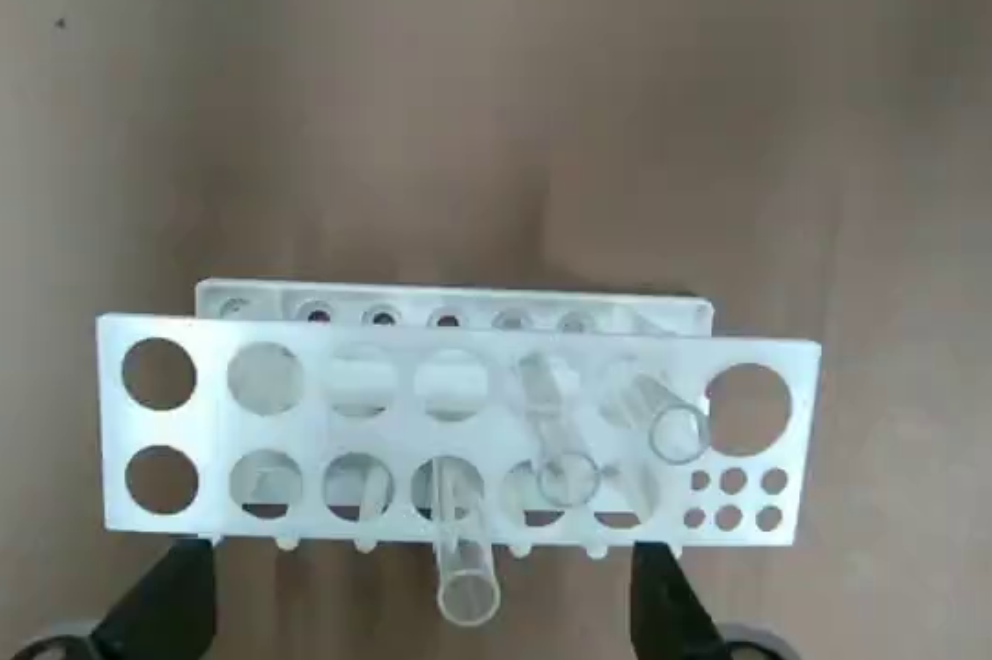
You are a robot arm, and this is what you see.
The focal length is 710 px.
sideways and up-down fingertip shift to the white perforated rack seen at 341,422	left: 0.030 m / up: 0.013 m
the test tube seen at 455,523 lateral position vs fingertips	right: 0.004 m
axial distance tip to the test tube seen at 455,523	0.053 m
